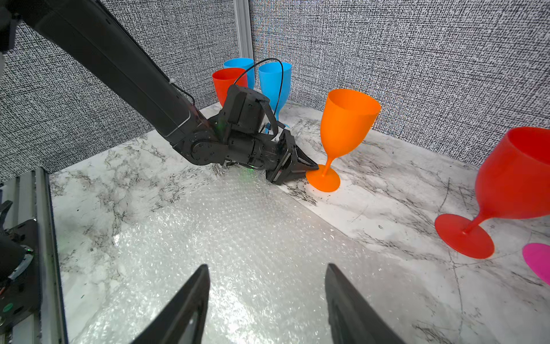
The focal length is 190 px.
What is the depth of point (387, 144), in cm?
51.6
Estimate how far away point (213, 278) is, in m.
0.298
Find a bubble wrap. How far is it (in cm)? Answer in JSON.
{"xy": [237, 226], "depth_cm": 36.3}
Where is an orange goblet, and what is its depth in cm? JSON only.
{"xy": [350, 130], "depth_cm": 28.6}
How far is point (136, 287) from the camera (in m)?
0.296
